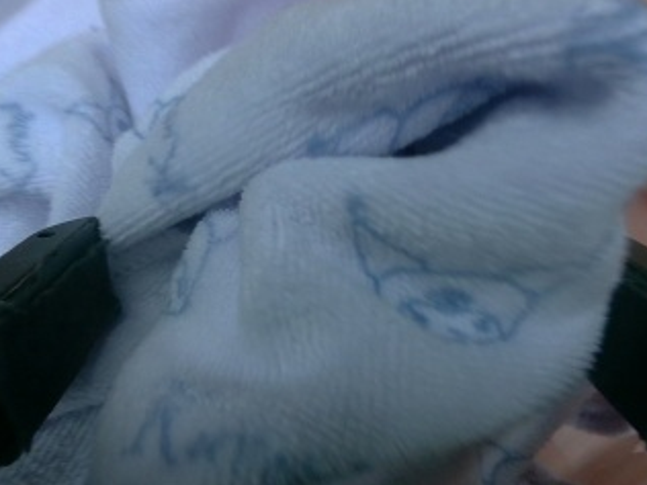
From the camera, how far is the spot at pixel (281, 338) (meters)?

About 0.062 m.

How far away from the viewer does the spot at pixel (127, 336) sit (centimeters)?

About 8.8 cm.

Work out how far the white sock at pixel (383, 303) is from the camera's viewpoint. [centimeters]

About 6.4 cm.

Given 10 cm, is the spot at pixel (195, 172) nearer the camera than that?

Yes.

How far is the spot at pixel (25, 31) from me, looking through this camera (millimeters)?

About 133 mm.

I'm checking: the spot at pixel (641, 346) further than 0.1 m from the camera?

No.

